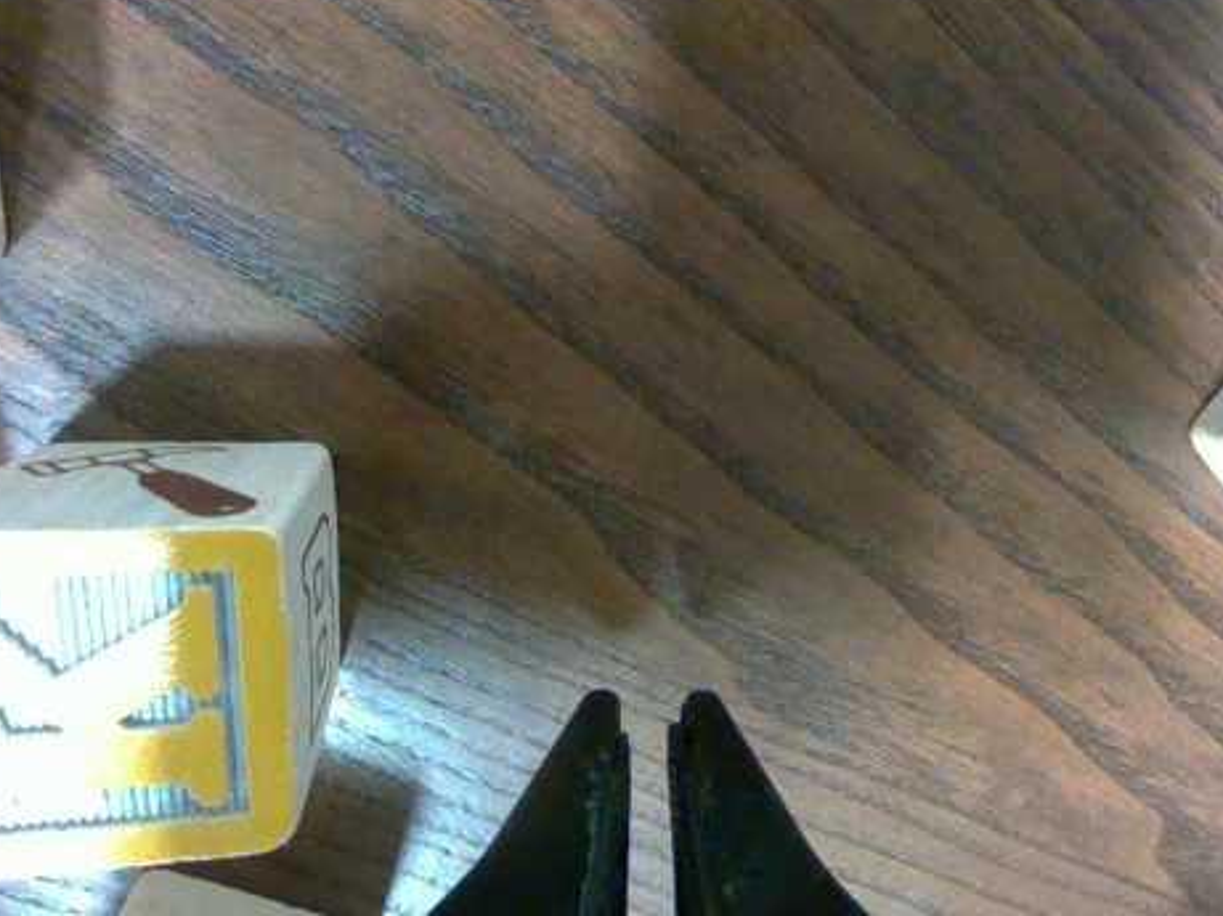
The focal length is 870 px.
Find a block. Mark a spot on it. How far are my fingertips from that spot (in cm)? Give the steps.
Where the fingertips would meet: at (634, 744), depth ≈ 9.5 cm
Block: at (102, 641), depth ≈ 6.7 cm
Forward = object depth - fingertip depth = 6.7 - 9.5 = -2.8 cm
Right of the fingertips ≈ -4.1 cm
Down from the fingertips ≈ -1.8 cm
Straight-line distance = √(forward² + right² + down²) = √((-2.8)² + (-4.1)² + (-1.8)²) = 5.3 cm
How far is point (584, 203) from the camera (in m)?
0.097
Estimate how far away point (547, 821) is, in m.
0.065
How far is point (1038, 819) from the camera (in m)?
0.130
